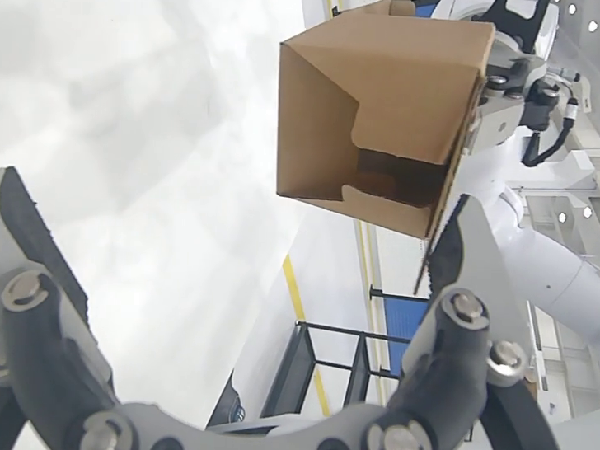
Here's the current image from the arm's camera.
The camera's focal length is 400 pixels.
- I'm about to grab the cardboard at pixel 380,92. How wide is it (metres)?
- 0.082 metres
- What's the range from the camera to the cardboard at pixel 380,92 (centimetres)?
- 16.0 centimetres
